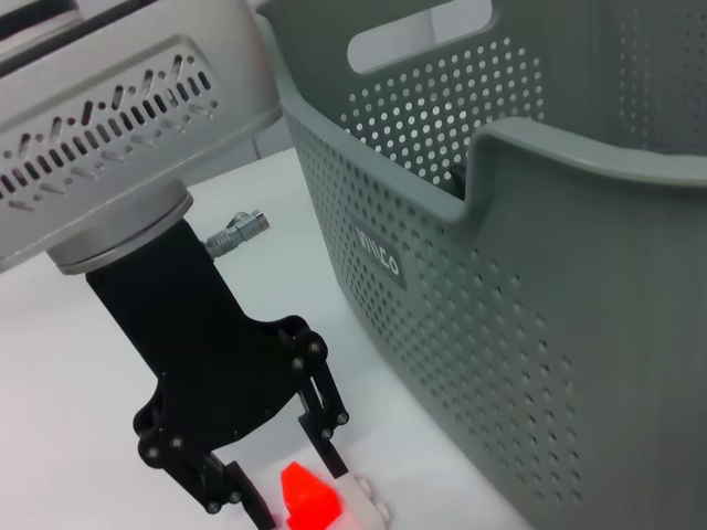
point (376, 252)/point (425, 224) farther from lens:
point (376, 252)
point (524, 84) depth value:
49.3 centimetres
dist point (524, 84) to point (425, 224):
29.3 centimetres
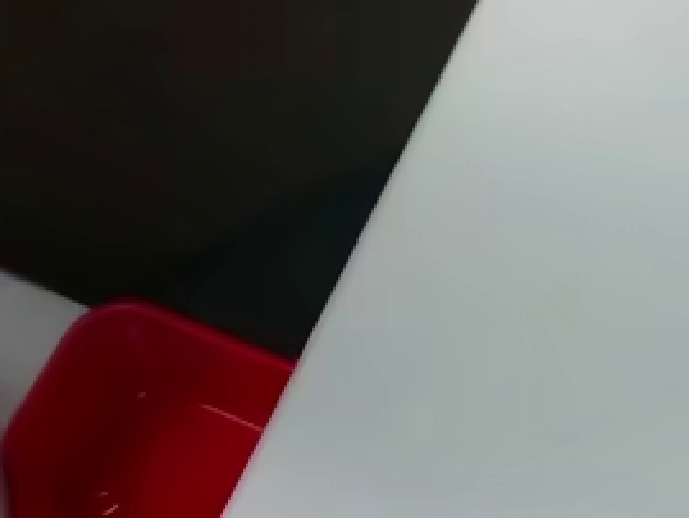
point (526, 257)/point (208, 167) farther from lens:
point (208, 167)
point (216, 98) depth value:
87.4 centimetres
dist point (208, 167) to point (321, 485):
68.4 centimetres
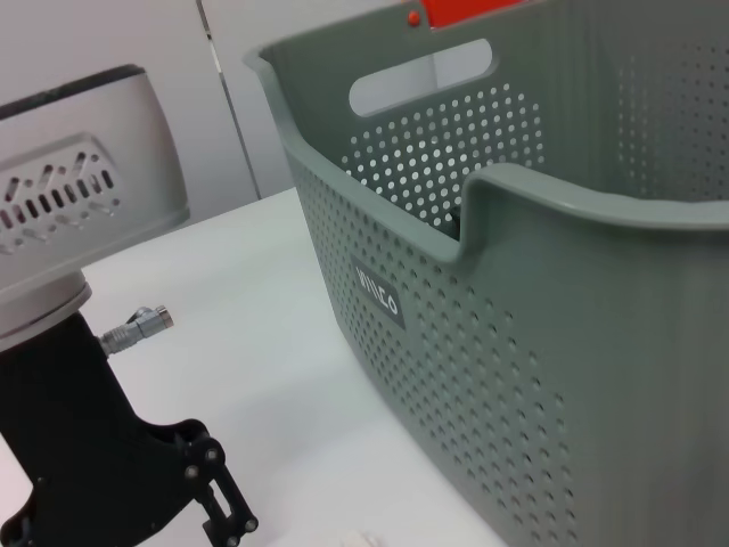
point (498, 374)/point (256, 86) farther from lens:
point (256, 86)
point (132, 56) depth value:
71.9 centimetres
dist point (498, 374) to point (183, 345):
33.1 centimetres
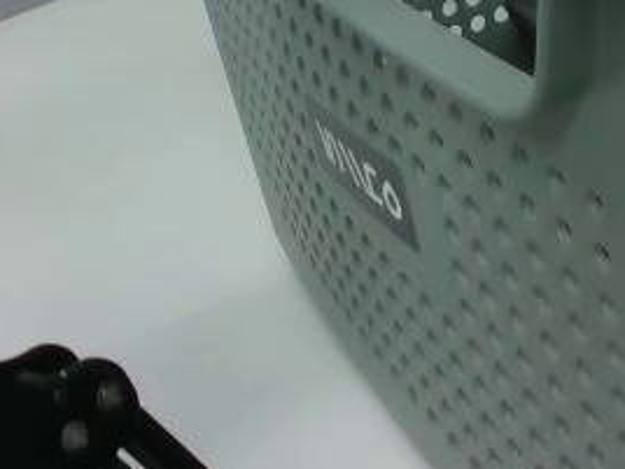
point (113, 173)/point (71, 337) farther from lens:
point (113, 173)
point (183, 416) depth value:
43.2 centimetres
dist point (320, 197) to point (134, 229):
16.7 centimetres
